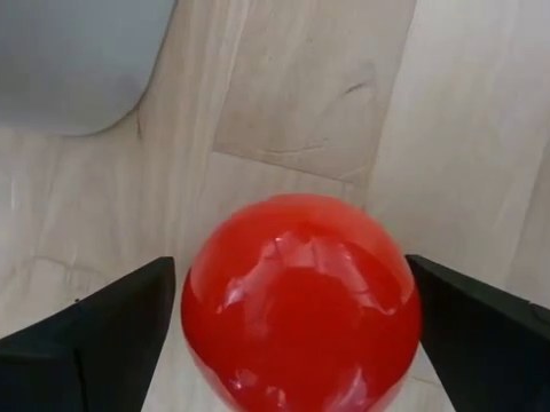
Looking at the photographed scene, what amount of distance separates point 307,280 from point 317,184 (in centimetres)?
3.9

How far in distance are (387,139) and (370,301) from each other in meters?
0.051

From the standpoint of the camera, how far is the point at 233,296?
2.90 inches

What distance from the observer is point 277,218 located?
7.9 centimetres

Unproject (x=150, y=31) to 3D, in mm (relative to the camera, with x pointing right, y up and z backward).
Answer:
(-32, 45, -94)

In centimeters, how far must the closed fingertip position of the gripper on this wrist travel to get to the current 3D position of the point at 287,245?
3.7

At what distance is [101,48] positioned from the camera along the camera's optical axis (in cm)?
7.3

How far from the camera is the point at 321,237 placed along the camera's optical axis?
0.076 metres

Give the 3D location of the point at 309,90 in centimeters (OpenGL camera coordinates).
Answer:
(1.0, 3.3, -10.6)

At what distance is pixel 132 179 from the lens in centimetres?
10.6

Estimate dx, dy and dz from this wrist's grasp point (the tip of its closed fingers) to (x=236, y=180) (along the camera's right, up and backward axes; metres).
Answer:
(-0.014, 0.026, 0.003)

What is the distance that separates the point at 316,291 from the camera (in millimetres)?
73

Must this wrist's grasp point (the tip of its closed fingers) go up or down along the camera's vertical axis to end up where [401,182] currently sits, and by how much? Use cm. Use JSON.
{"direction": "up", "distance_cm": 2.6}

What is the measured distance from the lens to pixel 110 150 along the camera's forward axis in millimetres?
106

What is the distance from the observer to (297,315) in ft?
0.238

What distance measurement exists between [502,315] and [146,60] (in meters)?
0.100

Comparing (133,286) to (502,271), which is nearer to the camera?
(133,286)

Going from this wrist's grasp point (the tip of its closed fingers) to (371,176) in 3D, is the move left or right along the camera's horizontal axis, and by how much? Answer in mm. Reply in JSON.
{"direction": "right", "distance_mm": 24}

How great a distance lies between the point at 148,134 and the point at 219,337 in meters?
0.063

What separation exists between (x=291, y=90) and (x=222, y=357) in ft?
0.238

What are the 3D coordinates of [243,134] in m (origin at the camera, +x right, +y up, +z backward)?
(-0.009, 0.020, -0.106)

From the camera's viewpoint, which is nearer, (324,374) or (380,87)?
(324,374)

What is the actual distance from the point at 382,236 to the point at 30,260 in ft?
0.330

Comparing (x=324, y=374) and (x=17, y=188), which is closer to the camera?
(x=324, y=374)

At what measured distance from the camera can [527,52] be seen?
0.346ft
